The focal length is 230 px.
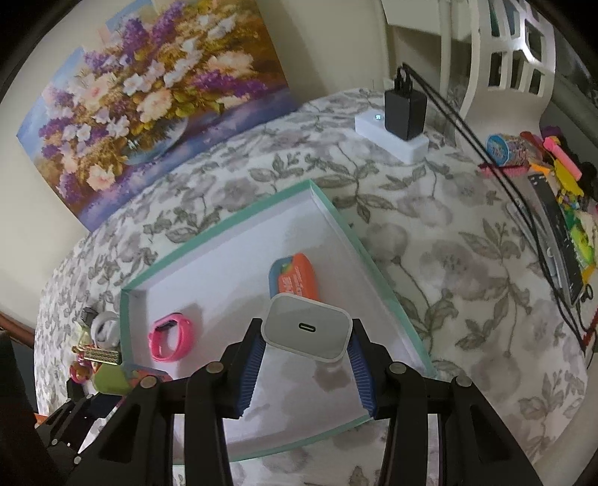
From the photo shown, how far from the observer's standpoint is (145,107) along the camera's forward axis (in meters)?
0.279

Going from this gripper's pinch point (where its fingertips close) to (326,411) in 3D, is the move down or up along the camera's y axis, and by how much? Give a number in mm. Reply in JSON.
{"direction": "down", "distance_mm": 89}

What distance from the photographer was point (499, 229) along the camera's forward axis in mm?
198

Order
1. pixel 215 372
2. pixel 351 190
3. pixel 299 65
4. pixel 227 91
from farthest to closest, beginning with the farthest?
1. pixel 299 65
2. pixel 227 91
3. pixel 351 190
4. pixel 215 372

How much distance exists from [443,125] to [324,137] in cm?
26.4

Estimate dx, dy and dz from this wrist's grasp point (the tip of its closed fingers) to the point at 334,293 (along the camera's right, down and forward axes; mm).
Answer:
(28, -9, 82)

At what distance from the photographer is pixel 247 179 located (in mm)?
315

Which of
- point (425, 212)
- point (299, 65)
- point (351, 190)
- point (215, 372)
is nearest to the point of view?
point (215, 372)

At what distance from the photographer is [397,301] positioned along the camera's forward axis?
0.170 metres

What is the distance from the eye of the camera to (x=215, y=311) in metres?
0.229

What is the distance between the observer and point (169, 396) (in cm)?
6.2

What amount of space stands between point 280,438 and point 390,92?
1.259 ft

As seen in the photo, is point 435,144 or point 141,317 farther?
point 435,144

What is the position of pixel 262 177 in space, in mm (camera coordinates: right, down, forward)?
(-57, -122, 308)

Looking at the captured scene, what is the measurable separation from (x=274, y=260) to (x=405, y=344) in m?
0.142

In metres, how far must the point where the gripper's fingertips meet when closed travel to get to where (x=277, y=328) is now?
0.019

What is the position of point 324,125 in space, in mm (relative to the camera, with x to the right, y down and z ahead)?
(38, -235, 342)

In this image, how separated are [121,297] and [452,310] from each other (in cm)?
39.2

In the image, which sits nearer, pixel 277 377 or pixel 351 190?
pixel 277 377

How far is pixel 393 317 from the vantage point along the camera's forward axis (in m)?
0.186

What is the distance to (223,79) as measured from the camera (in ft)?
0.978

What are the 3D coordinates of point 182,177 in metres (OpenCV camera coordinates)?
(-0.227, -0.163, 0.371)

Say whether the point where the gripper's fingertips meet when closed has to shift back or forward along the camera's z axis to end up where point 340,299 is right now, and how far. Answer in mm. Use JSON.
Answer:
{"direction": "forward", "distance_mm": 78}

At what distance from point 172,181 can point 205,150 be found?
9.0 cm

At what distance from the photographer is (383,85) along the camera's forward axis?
0.435m

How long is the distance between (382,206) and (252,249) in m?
0.155

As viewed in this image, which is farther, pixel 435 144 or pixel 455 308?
pixel 435 144
